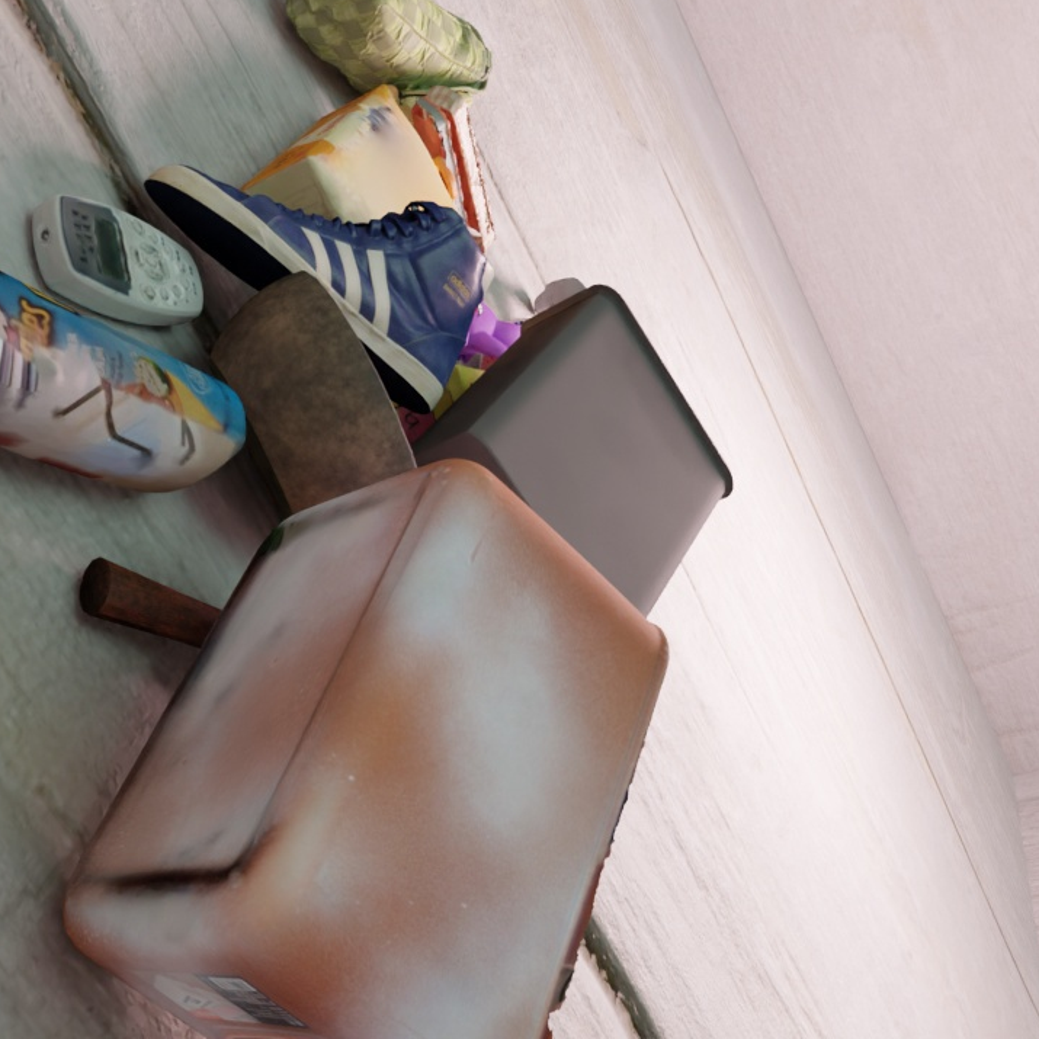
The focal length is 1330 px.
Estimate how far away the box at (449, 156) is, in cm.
112.7
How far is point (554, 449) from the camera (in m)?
0.88
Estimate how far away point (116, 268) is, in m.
0.73
